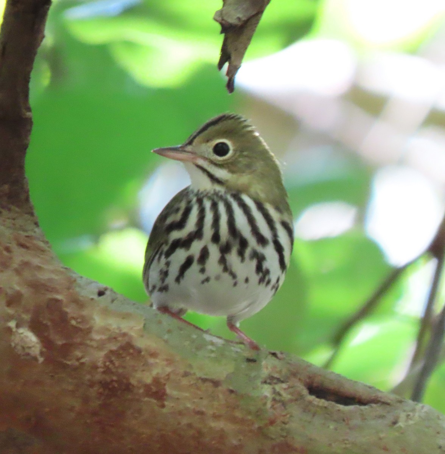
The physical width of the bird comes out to 50 mm.
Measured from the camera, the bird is 373 mm away.
